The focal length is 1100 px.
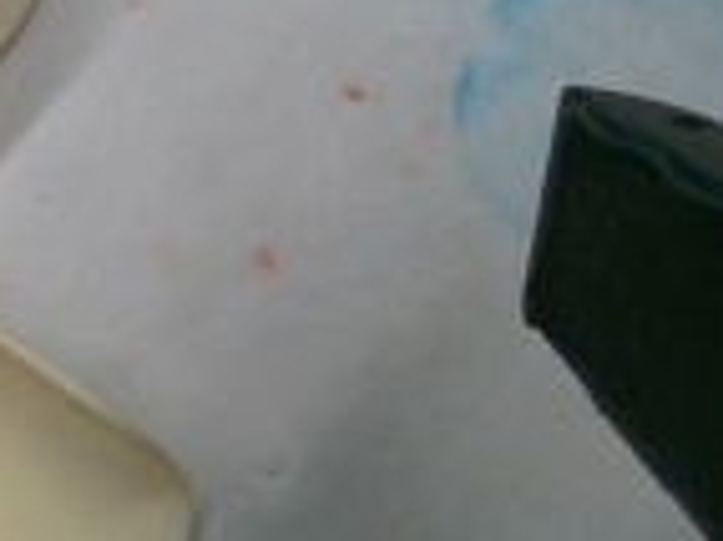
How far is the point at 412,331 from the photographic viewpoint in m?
0.15

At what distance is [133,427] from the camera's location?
5.74 inches

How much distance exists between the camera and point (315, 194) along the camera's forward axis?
0.16 meters

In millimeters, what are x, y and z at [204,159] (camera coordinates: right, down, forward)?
(-23, -17, 164)

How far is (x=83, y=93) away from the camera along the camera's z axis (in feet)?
0.56

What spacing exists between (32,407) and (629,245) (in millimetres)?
86

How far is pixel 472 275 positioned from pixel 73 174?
0.200 ft

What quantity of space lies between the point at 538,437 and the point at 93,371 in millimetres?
58

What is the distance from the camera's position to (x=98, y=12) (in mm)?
178

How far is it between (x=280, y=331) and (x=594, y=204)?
0.06 meters

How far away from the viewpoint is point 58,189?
0.16 m

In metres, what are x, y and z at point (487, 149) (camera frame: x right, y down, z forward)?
(0.016, -0.017, 0.159)

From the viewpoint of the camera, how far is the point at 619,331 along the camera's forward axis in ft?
0.33

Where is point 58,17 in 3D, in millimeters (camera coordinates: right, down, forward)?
(-51, -43, 178)

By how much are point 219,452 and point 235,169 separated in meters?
0.04

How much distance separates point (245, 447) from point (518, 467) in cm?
3.3

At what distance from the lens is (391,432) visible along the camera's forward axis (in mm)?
144

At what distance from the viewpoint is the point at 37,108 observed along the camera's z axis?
17.1 centimetres
